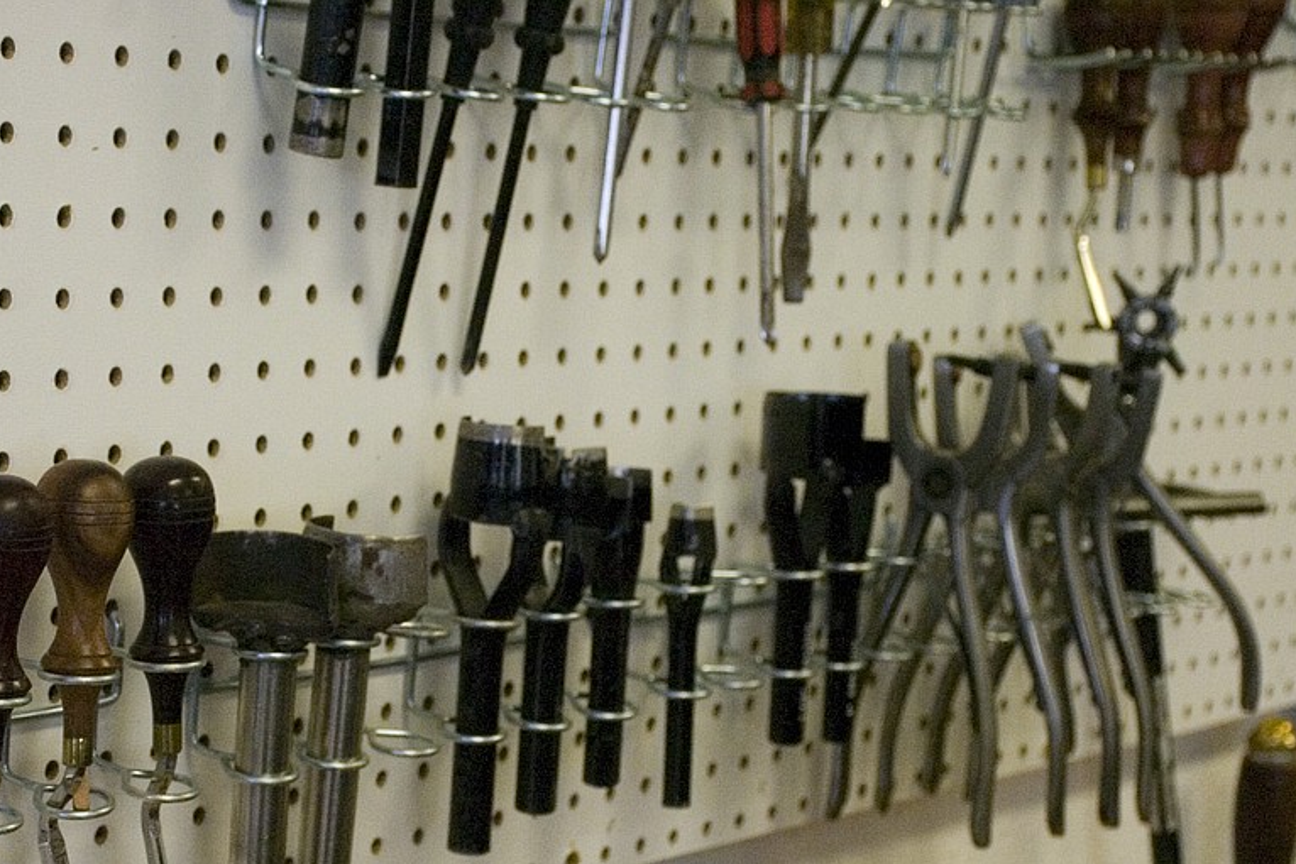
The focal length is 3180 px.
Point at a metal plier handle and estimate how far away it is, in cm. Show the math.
Location: (953, 506)
Edges: (941, 360), (982, 846)
Span in the image = sqrt((982 - 941)^2 + (846 - 360)^2) = 488 px
True span: about 19.4 cm
Depth = focal length * true span / span in the image = 3180 * 19.4 / 488 = 126.4 cm
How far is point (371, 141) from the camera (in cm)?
108.6
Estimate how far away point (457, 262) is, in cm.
112.3
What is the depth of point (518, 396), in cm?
115.3
